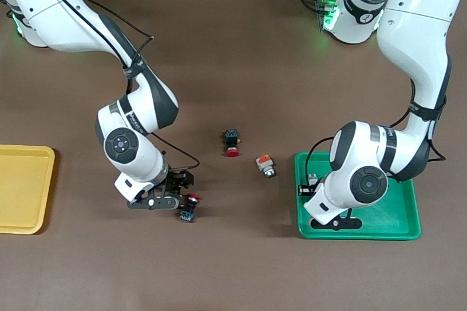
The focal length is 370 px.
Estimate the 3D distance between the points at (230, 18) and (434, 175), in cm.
81.8
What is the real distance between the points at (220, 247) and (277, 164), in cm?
30.0
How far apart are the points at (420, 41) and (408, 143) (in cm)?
19.5
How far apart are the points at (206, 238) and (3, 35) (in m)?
0.986
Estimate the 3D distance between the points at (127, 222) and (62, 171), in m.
0.258
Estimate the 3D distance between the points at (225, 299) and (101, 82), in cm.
77.3
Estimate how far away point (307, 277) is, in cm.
100.7
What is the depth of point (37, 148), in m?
1.128
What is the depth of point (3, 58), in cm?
126.2
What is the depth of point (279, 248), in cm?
103.0
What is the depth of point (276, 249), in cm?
103.2
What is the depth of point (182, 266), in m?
1.023
